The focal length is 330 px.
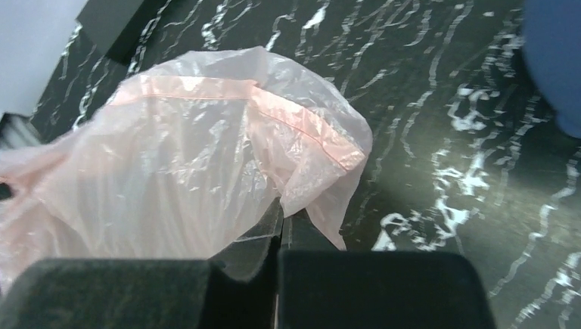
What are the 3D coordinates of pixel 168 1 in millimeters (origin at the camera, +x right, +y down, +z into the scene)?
(-169, -225, 458)

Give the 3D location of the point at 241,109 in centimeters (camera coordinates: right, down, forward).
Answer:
(-2.6, -3.0, 18.0)

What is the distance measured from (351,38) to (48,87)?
50.5 cm

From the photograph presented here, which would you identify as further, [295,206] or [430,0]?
[430,0]

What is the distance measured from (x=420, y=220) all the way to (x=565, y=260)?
111 millimetres

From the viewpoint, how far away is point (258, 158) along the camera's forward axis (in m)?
0.172

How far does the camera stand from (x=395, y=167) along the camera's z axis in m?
0.308

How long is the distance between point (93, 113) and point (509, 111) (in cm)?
53.0

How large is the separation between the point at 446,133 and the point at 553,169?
0.285ft

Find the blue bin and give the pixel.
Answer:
[579, 57]

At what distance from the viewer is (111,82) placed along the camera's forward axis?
19.12 inches

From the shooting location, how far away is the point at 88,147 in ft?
0.650

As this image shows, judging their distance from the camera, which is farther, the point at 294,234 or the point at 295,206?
the point at 295,206

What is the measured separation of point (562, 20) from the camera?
186mm

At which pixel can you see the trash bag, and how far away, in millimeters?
[171, 155], 194 millimeters

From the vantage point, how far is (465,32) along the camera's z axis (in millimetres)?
296

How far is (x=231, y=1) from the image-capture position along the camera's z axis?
1.353 feet

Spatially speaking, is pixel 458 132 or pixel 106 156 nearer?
pixel 106 156

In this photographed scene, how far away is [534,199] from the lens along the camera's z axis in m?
0.259
